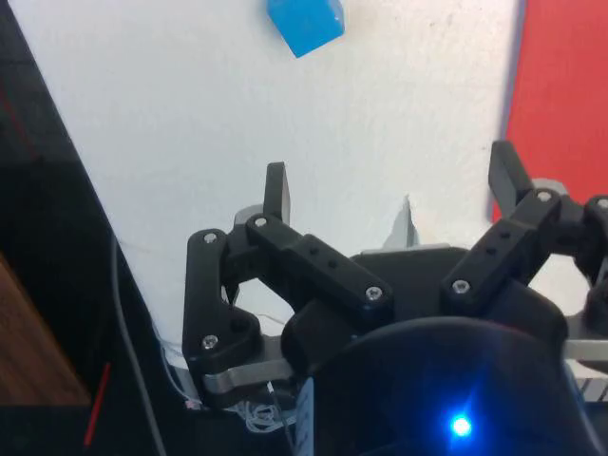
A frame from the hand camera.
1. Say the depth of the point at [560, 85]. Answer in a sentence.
That's 576 millimetres.
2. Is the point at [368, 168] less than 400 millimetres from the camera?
No.
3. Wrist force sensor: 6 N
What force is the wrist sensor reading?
The wrist force sensor reads 6 N.
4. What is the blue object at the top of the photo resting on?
The blue object is resting on the white surface.
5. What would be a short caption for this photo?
Robot gripper above a white tabletop
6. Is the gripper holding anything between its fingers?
No, there is nothing between its fingers.
